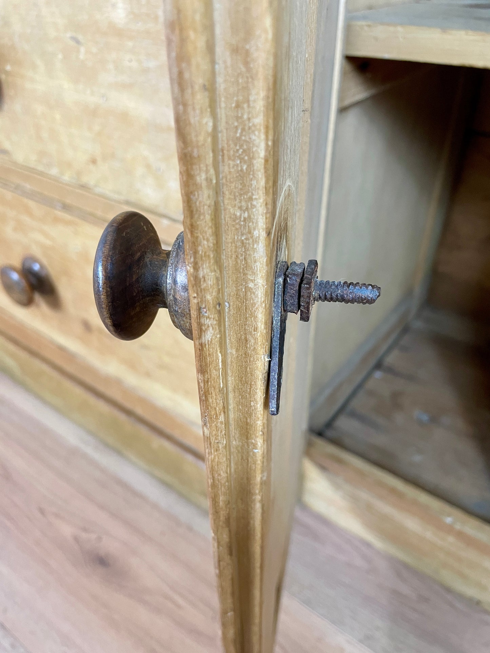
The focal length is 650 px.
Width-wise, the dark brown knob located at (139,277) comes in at 3.7 cm.
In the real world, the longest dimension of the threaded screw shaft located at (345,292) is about 2.0 cm.
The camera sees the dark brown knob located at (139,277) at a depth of 20.7 cm.
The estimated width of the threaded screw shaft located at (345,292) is 0.7 cm.
